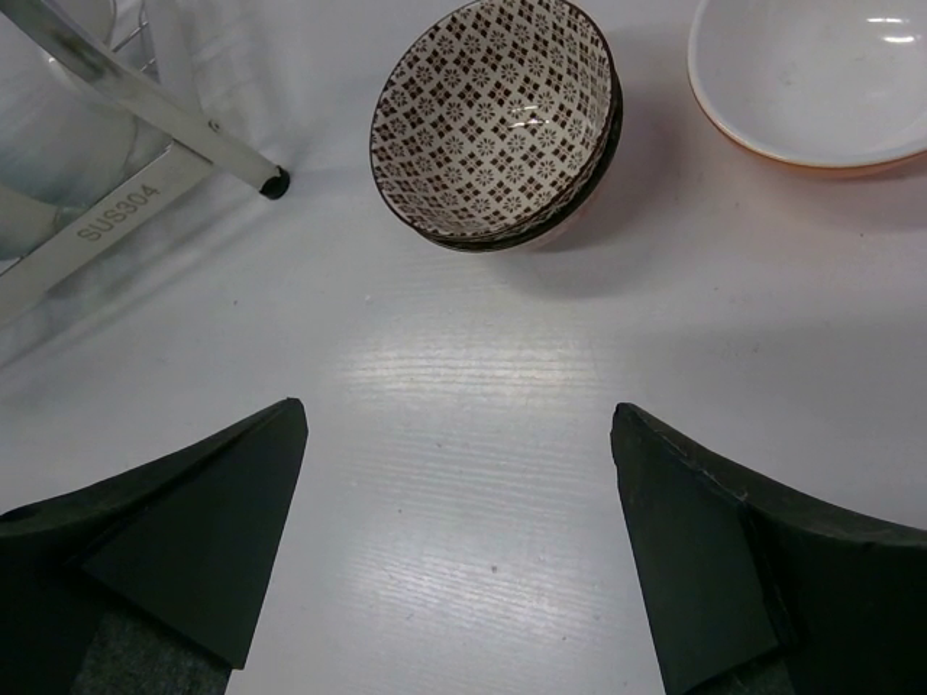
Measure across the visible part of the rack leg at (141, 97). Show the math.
Real size ≈ 2.1 cm
Edge pixels: (131, 112), (153, 81)
Apparent size = √((153 - 131)² + (112 - 81)²) = 38 px
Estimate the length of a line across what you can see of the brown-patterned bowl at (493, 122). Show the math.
Real size ≈ 11.7 cm
Edge pixels: (371, 125), (620, 125)
Apparent size = 620 - 371 = 249 px
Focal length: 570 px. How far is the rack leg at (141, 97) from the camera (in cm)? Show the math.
Depth = focal length × real size / apparent size = 570 × 2.1 / 38 = 31.5 cm
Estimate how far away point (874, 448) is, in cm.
23.0
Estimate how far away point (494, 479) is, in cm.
29.1
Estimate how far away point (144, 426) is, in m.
0.401
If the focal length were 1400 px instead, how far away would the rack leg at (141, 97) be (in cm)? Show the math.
Depth = focal length × real size / apparent size = 1400 × 2.1 / 38 = 77.4 cm
